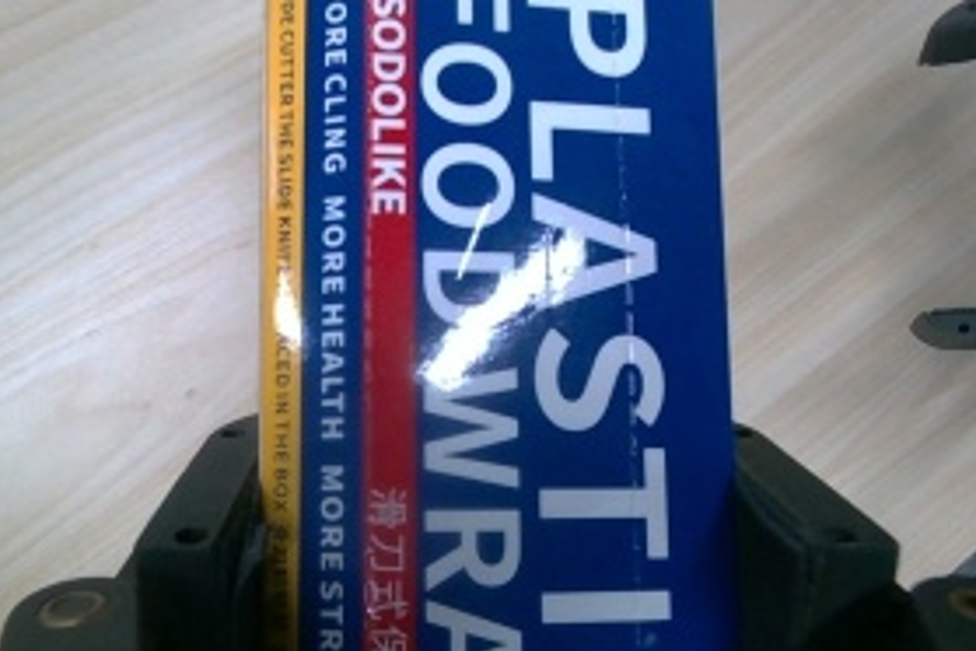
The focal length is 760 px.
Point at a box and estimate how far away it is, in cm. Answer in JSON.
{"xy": [498, 467], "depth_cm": 8.5}
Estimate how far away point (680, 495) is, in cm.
8.6
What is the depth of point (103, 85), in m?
0.235
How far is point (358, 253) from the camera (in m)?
0.087
